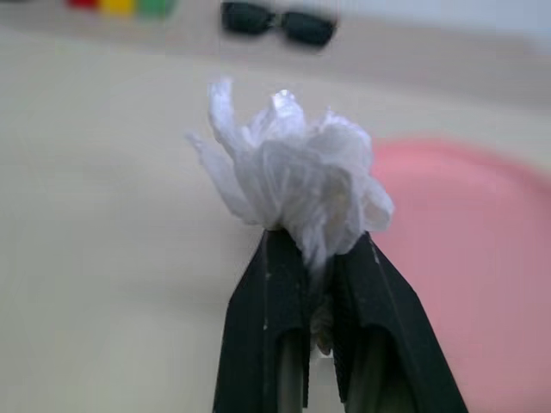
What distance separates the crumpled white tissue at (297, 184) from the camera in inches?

Approximately 2.8 inches.

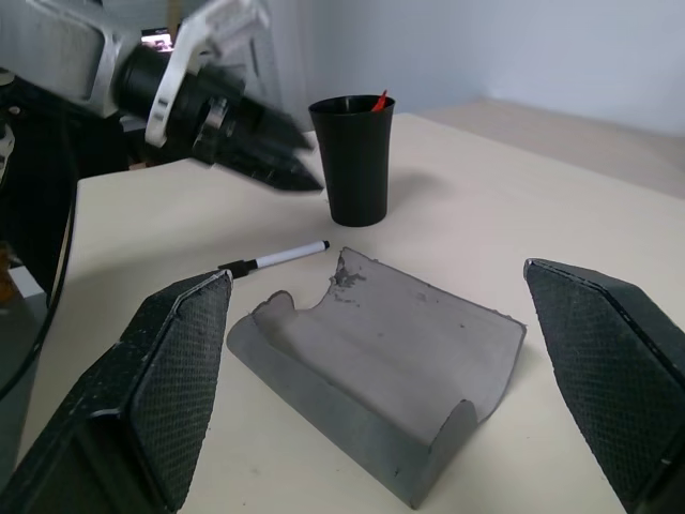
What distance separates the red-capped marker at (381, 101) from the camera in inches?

Approximately 15.1 inches.

